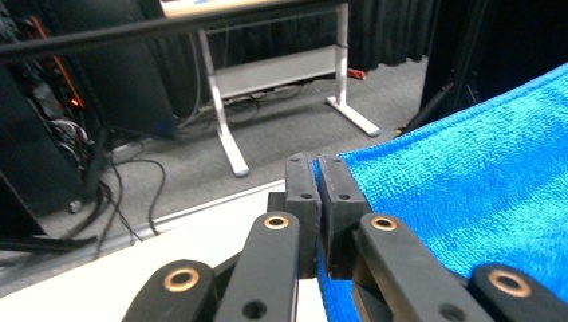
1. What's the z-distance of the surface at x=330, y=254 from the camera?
Around 0.083 metres
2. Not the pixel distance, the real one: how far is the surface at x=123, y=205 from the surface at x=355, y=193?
Around 1.441 metres
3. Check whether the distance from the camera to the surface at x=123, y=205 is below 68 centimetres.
No
